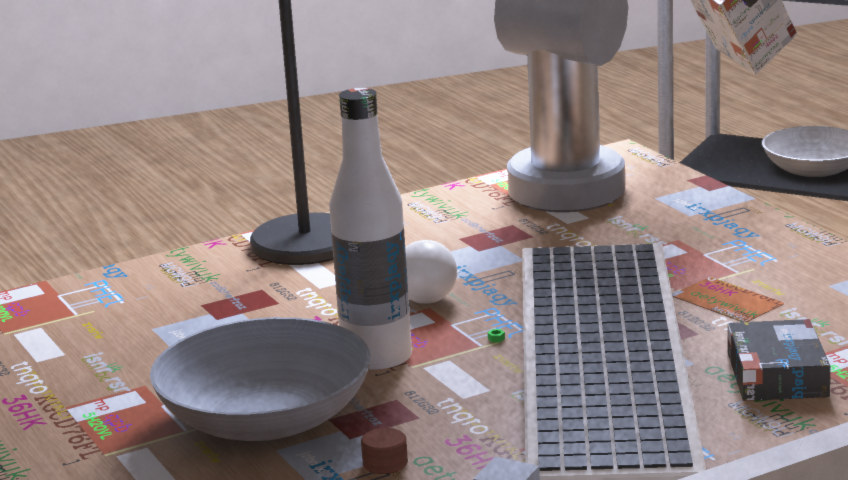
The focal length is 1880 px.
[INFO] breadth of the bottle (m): 0.06
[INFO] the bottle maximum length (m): 0.24
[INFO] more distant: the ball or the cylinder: ball
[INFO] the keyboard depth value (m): 1.52
